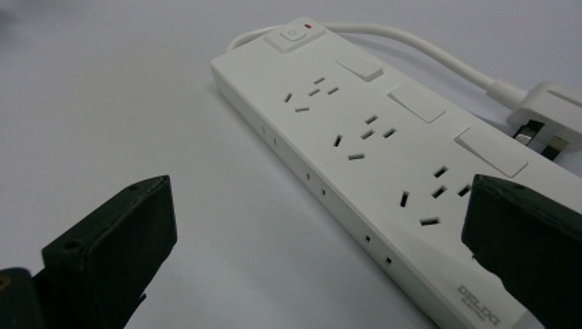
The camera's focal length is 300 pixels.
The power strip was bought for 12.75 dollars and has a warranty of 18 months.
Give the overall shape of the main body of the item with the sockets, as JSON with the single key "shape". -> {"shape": "long rectangular block"}
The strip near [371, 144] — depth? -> 15.1 cm
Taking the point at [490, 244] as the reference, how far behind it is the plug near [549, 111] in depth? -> 6.6 cm
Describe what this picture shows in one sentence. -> A white power strip with its cable and plug lies on a pale surface, with dark gripper fingers visible at the lower left and right.
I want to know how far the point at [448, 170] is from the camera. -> 13.7 cm
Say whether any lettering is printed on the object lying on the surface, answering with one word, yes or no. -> Yes
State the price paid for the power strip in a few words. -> 12.75 dollars
